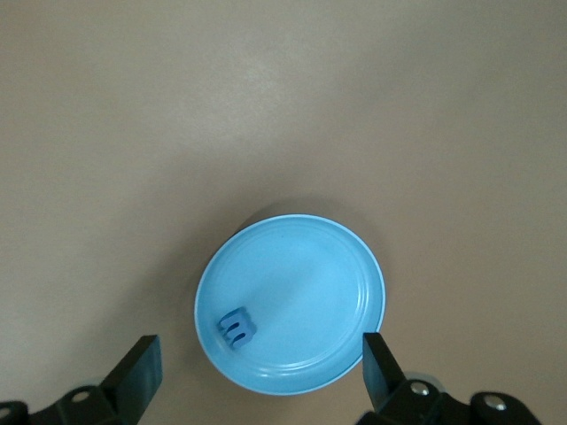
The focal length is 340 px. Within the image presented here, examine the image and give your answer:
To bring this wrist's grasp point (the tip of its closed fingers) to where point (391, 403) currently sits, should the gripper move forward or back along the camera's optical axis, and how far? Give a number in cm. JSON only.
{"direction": "back", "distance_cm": 6.5}

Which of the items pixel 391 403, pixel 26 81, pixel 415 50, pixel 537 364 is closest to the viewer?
pixel 391 403

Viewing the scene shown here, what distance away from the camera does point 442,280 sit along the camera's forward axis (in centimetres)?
39.9

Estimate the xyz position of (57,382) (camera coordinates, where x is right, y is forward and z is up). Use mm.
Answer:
(-234, 347, -173)

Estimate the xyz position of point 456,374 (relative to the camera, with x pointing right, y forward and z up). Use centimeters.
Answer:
(21.6, 42.8, -20.3)

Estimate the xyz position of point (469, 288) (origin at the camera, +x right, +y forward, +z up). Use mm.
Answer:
(221, 407, -89)

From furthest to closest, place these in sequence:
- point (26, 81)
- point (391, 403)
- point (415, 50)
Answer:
point (415, 50), point (26, 81), point (391, 403)

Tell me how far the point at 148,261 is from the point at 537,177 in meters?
0.443

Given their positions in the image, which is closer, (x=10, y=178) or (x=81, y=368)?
(x=10, y=178)

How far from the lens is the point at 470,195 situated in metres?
0.385

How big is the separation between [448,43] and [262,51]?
0.193 meters

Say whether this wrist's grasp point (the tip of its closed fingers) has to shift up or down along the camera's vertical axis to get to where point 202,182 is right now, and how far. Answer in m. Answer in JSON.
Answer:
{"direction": "up", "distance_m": 0.090}

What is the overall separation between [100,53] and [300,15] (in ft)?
0.608

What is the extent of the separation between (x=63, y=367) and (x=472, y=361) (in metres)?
0.470

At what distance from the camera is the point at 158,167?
32.7 centimetres

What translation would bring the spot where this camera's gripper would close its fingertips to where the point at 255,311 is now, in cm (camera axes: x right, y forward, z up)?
(-2.1, 20.3, -4.4)

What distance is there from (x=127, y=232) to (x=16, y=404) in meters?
0.248

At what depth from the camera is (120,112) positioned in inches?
12.31

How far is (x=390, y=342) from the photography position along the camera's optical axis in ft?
1.324

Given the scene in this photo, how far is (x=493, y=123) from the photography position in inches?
14.70

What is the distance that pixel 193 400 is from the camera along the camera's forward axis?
0.377 m

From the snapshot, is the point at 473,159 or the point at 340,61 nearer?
the point at 340,61

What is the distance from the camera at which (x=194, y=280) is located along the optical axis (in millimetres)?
352

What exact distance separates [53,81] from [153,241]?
167mm

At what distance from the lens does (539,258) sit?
41.6 centimetres

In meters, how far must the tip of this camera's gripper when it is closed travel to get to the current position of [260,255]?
0.193

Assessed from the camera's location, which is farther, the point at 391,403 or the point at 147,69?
the point at 147,69
